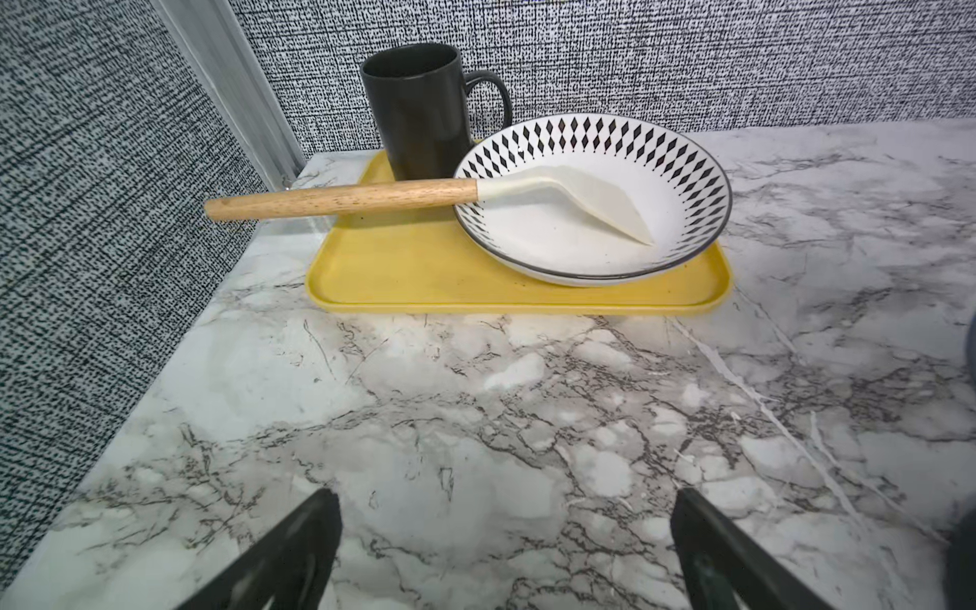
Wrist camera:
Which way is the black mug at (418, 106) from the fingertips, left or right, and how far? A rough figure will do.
Best guess: 0.06m left.

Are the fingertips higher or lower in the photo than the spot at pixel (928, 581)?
In the photo, the fingertips appear higher than the spot at pixel (928, 581).

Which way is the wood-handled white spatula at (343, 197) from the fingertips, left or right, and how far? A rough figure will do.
Best guess: 0.11m left.

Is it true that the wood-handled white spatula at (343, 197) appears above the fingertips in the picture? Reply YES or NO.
YES.

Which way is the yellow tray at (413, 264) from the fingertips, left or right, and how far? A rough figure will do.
Best guess: 0.07m left.

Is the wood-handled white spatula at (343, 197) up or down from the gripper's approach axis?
It's up in the gripper's frame.

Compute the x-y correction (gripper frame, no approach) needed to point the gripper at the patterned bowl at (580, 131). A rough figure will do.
It's 0.08m right and 0.08m up.

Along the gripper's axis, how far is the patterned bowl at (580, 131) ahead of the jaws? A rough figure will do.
Around 0.29m to go.

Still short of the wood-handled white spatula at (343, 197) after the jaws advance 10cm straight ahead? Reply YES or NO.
YES

